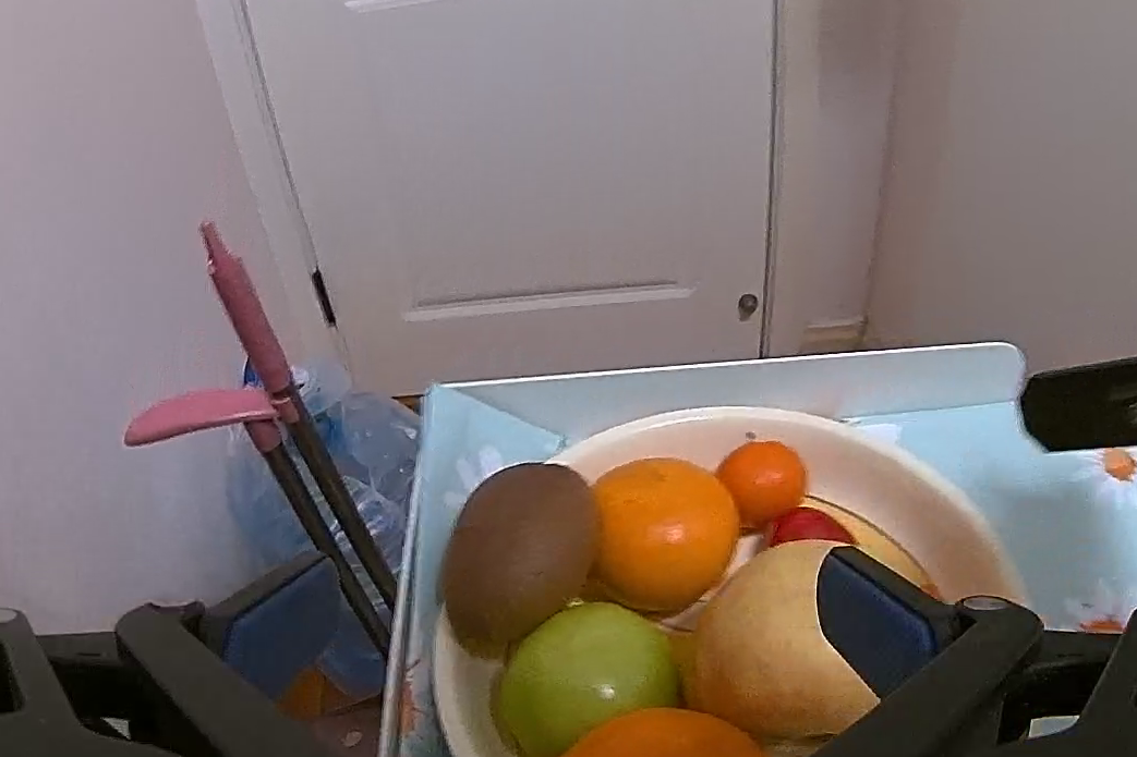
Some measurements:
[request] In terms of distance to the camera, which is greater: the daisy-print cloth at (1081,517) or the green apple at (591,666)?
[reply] The daisy-print cloth.
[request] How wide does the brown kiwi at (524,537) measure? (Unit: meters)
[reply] Roughly 0.044 m.
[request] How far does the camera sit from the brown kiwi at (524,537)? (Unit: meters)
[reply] Roughly 0.247 m.
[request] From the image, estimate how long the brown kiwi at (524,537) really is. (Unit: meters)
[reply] Roughly 0.064 m.
